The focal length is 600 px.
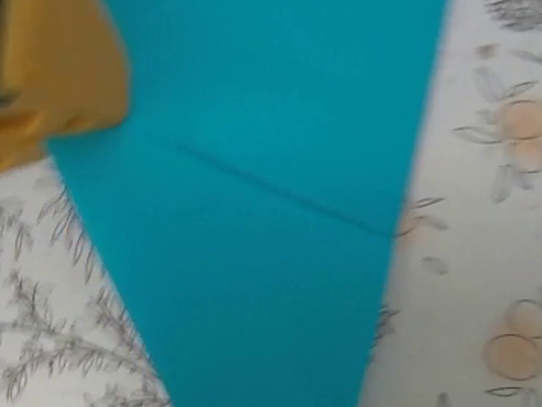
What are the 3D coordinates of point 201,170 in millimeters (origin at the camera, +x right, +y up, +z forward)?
(-19, 9, 164)

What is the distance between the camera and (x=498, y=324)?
0.147 m

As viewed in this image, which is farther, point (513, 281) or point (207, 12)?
point (207, 12)

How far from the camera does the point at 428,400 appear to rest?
0.473ft

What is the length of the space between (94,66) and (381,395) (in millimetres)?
100

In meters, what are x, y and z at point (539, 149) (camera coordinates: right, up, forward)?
(0.069, 0.014, 0.158)

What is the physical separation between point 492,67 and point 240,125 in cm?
6.9

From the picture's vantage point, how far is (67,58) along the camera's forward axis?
0.327 feet

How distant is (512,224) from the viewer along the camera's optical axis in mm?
153

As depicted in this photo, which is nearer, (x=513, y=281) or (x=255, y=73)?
(x=513, y=281)

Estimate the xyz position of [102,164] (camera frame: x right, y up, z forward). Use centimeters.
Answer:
(-4.7, 1.1, 16.6)

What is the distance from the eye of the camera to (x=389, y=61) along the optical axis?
0.553 feet

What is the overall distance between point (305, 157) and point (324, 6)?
45mm

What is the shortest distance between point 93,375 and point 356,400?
6.9cm

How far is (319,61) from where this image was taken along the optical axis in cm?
16.9

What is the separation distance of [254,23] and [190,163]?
0.044 m

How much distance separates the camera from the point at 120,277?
0.158m

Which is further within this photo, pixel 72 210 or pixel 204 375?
pixel 72 210

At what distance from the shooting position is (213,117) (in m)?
0.167

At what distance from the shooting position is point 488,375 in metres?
0.144
